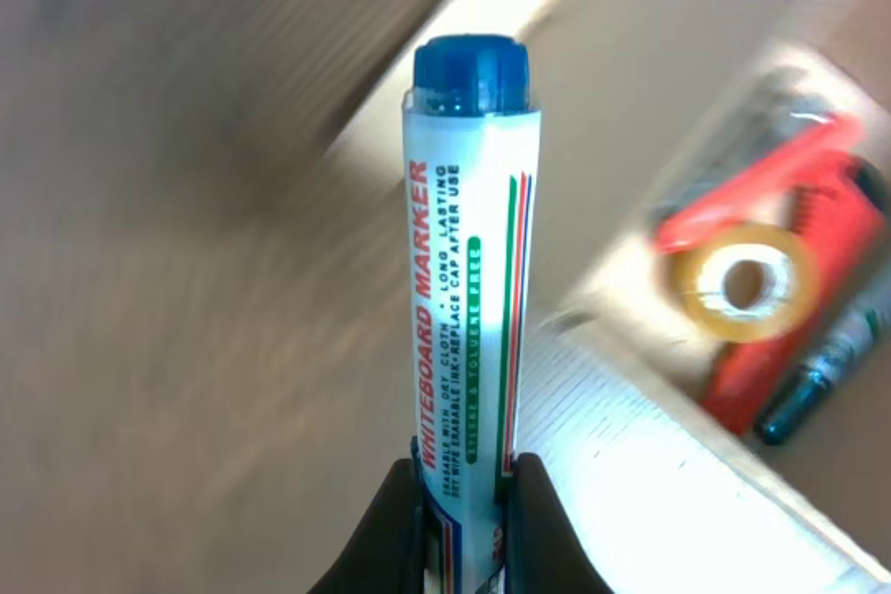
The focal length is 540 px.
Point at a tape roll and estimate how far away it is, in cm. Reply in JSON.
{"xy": [763, 245], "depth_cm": 25.1}
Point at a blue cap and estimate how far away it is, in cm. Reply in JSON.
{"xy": [472, 66], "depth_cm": 5.4}
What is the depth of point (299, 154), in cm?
27.7
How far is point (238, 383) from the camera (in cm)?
28.1
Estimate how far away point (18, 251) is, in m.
0.283
